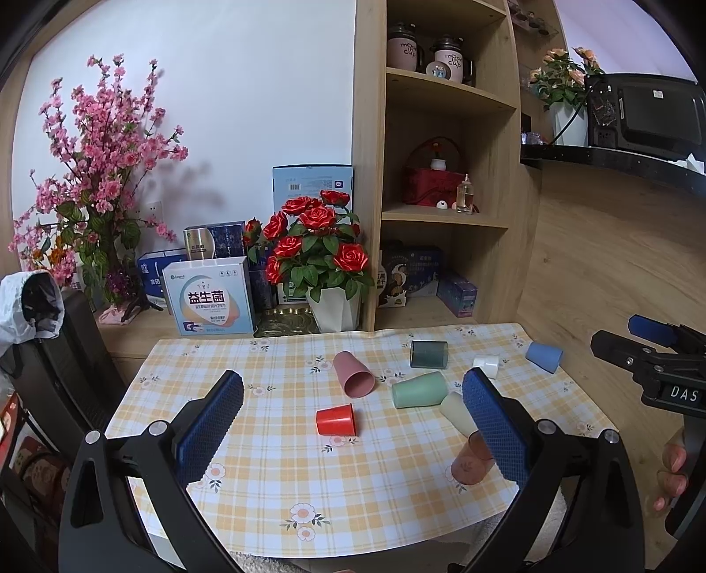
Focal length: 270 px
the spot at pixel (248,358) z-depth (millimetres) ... 670
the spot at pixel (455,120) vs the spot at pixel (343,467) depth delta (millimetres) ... 443
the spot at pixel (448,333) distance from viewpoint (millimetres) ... 805
